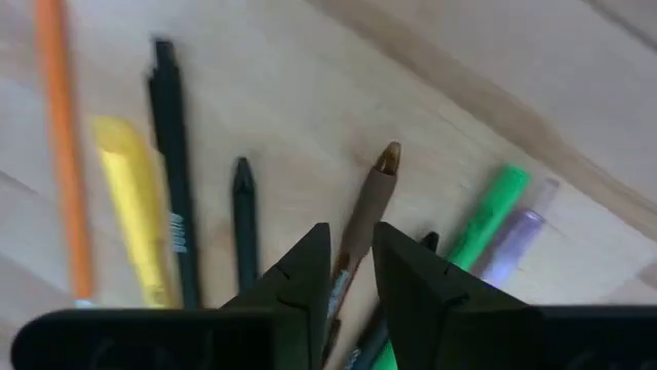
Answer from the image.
In the camera view, does sliding the green pen at (488, 223) toward the brown pen at (365, 214) mean moving it right or left? left
With a barrier placed midway between the green pen at (488, 223) and the brown pen at (365, 214), which side of it in the image, right or left, would the arm reach to grab the green pen at (488, 223)? right
